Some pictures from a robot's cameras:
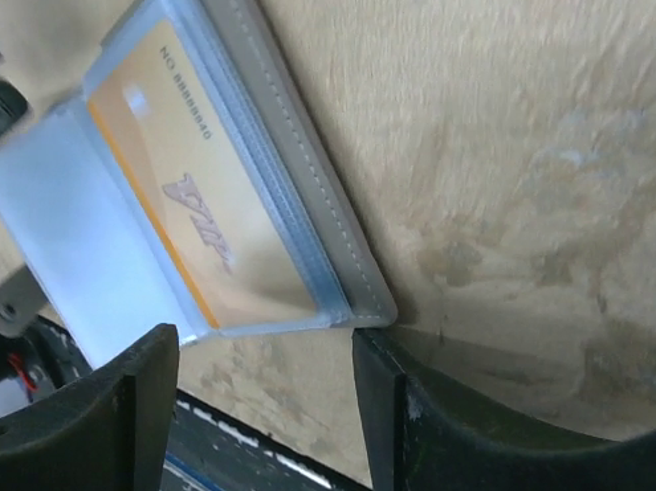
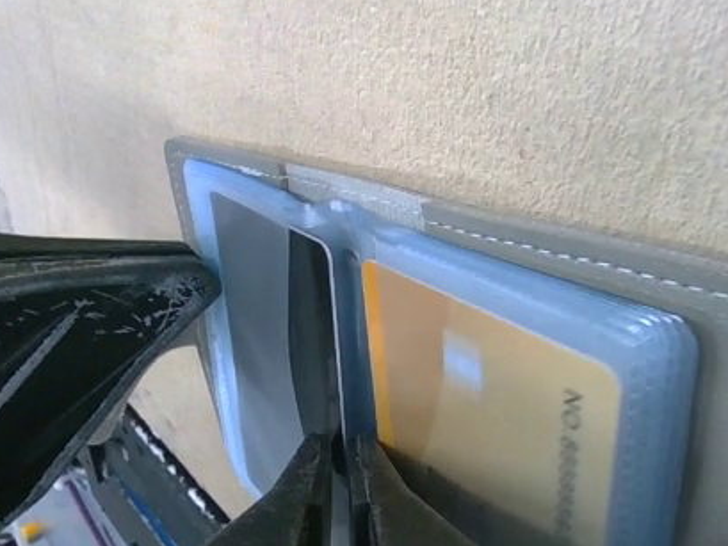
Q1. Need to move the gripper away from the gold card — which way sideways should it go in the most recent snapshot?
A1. Left.

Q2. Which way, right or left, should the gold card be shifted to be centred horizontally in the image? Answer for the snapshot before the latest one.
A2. Right.

